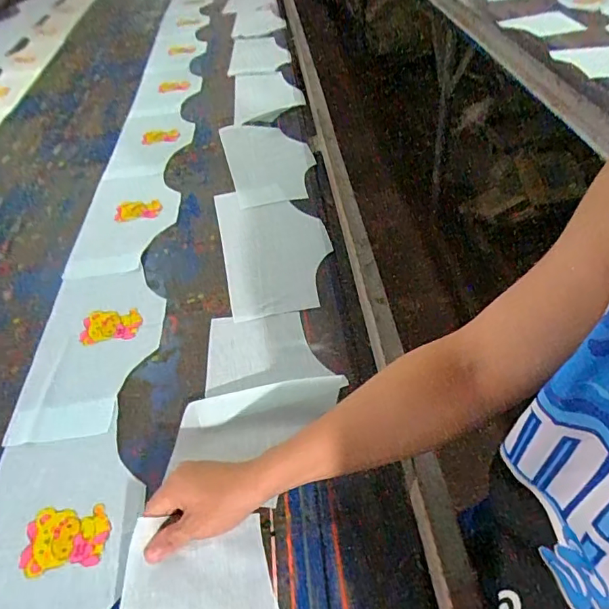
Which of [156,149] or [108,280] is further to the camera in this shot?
[156,149]

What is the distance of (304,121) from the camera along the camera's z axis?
1239 millimetres

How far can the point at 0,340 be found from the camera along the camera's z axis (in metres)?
0.712

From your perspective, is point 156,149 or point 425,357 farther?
point 156,149

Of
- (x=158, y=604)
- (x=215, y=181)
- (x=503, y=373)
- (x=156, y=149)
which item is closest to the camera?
(x=503, y=373)

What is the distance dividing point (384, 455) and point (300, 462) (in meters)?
0.079

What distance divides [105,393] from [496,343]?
0.475 m

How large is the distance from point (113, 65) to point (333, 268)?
1.071m

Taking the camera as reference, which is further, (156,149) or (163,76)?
(163,76)

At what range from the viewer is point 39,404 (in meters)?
0.616

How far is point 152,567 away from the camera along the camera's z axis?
1.516ft

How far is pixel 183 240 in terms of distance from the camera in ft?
2.695

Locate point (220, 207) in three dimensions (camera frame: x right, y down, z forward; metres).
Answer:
(-0.154, -0.178, 0.894)

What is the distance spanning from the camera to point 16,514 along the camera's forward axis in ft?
1.716

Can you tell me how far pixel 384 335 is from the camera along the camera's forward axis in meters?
0.703

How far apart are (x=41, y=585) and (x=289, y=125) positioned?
103.9cm

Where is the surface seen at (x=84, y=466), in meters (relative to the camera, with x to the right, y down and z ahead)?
(-0.251, 0.186, 0.559)

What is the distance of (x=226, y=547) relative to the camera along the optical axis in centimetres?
47.8

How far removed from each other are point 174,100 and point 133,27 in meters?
0.556

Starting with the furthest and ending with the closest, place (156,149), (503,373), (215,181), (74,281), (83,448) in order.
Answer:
(156,149) → (215,181) → (74,281) → (83,448) → (503,373)

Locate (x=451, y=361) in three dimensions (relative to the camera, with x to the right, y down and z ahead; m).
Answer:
(0.131, 0.050, 0.434)

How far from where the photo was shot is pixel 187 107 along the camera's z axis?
1.220m

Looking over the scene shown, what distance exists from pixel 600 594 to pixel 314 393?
33.9cm
